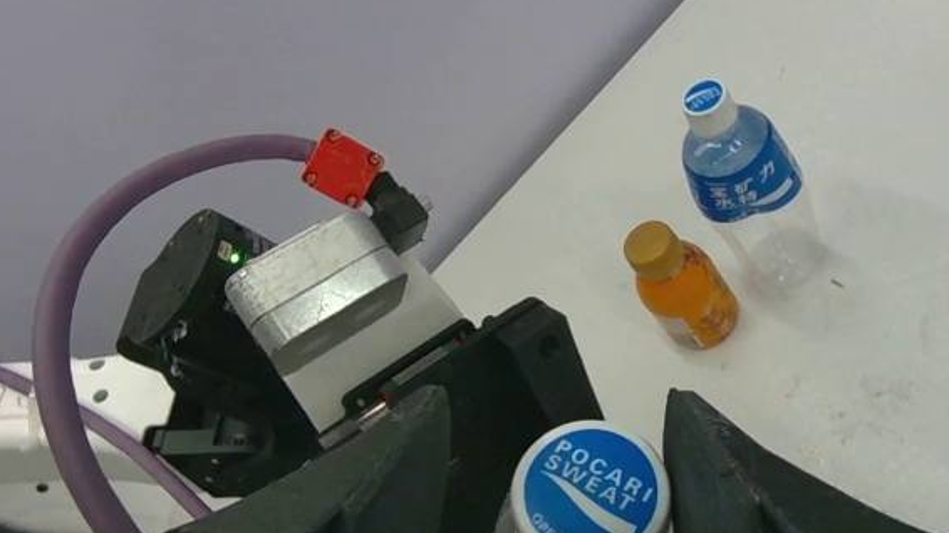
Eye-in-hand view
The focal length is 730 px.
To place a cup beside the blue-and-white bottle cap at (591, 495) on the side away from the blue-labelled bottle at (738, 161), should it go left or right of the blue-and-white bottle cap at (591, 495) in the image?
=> Left.
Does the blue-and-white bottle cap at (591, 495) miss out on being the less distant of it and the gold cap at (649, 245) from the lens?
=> No.
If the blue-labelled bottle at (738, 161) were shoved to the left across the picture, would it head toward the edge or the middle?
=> The middle.
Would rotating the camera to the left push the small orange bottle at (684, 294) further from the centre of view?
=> Yes.
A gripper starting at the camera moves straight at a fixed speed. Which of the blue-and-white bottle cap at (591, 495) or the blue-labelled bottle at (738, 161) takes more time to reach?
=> The blue-labelled bottle.
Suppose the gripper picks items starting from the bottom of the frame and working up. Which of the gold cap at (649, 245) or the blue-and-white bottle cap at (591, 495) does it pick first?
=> The blue-and-white bottle cap.
